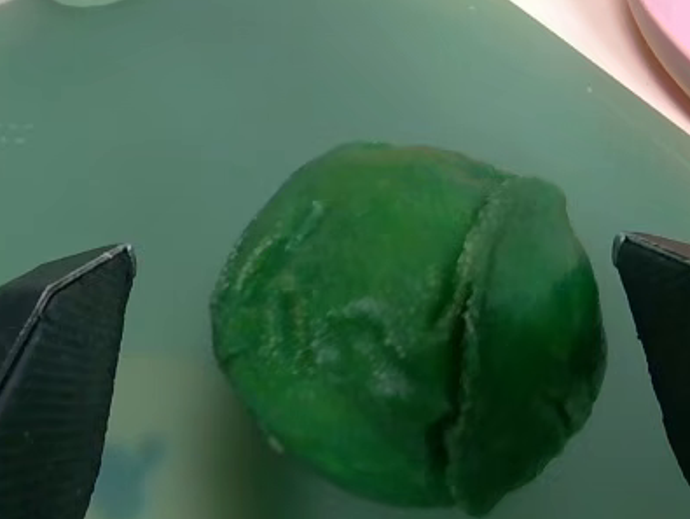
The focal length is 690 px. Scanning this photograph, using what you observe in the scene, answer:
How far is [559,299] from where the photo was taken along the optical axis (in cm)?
10.3

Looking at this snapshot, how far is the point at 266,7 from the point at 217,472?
14.2cm

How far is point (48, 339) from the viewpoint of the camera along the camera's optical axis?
2.75 inches

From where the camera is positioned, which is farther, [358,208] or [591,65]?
[591,65]

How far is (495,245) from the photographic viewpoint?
3.88 inches

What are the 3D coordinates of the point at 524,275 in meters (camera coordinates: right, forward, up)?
(0.025, 0.100, -0.002)

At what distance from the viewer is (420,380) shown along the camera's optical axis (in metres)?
0.09

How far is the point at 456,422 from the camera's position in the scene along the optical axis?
0.10 m

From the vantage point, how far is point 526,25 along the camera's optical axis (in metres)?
0.21

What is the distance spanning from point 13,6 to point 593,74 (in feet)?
0.59

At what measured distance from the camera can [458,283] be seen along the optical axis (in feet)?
0.31

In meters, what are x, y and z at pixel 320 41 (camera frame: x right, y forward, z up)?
(-0.007, 0.201, 0.065)

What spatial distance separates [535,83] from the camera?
193 mm

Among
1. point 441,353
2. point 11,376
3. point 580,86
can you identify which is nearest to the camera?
point 11,376

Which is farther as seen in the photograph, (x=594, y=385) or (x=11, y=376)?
(x=594, y=385)

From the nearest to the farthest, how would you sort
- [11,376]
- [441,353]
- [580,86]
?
[11,376] < [441,353] < [580,86]

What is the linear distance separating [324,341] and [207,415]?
1.91 inches

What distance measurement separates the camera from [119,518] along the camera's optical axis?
0.13 metres

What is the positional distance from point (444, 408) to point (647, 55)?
0.15m

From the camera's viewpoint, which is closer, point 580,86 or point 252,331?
point 252,331

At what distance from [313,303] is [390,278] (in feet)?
0.04

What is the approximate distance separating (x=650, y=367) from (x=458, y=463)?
1.13 inches

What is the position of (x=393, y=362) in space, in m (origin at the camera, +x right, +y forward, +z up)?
(0.006, 0.094, -0.014)
